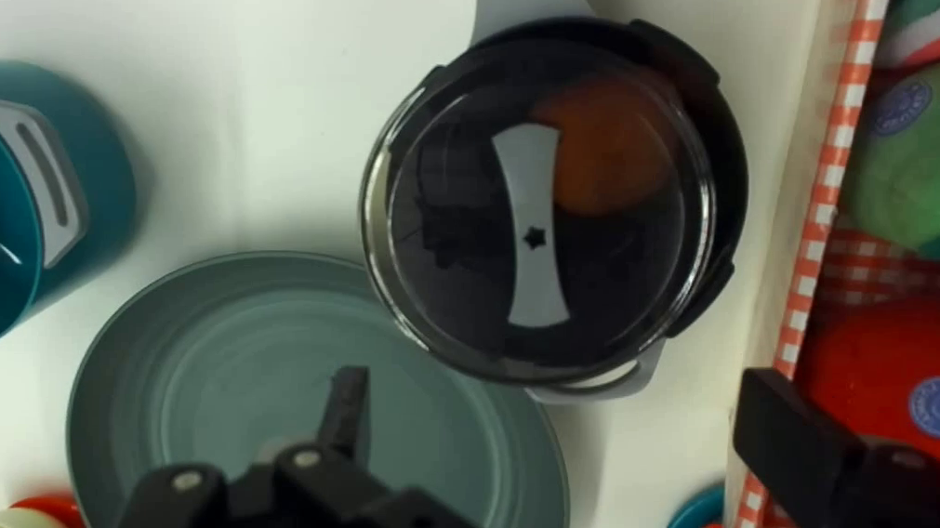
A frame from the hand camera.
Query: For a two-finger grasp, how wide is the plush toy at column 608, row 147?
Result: For the plush toy at column 608, row 147, the width is 36 mm.
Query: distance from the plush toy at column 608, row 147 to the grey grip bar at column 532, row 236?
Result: The 3D distance between the plush toy at column 608, row 147 and the grey grip bar at column 532, row 236 comes to 36 mm.
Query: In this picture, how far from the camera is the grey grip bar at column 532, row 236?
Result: From where the picture was taken, the grey grip bar at column 532, row 236 is about 216 mm away.
